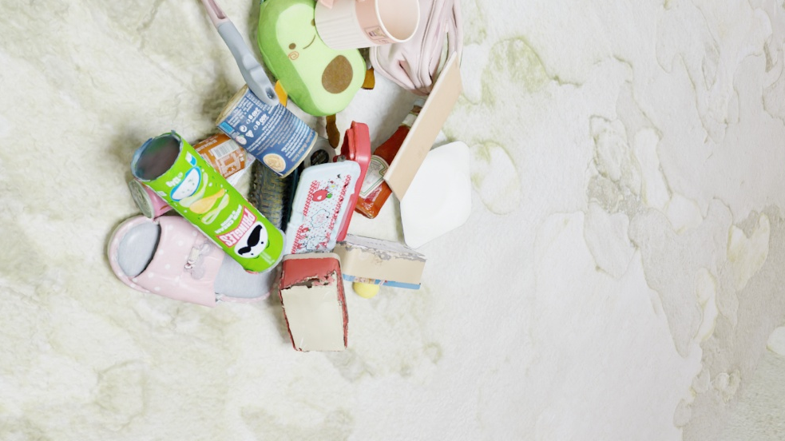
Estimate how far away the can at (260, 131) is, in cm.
92.5
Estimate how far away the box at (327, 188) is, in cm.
101.2
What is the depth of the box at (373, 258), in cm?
115.1
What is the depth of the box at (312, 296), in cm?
106.0
